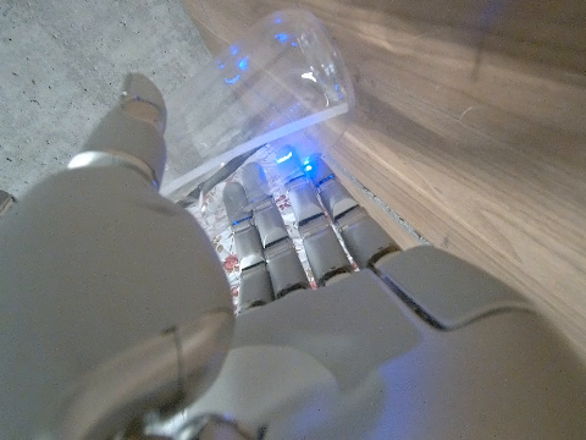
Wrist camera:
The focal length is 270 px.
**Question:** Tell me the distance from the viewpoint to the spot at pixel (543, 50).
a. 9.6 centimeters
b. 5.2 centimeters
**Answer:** a

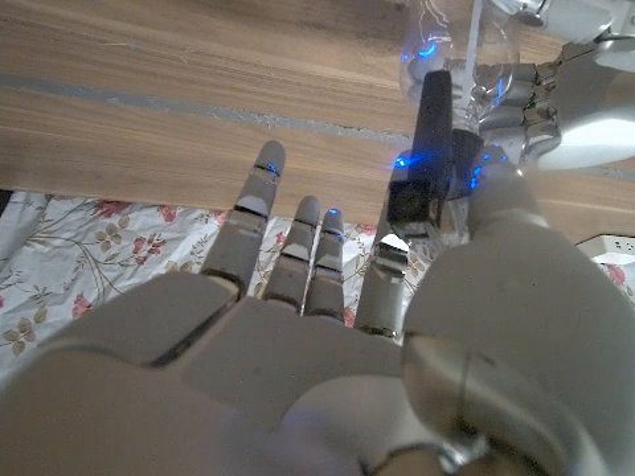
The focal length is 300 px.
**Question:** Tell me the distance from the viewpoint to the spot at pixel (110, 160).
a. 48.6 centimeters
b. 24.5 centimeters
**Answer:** a

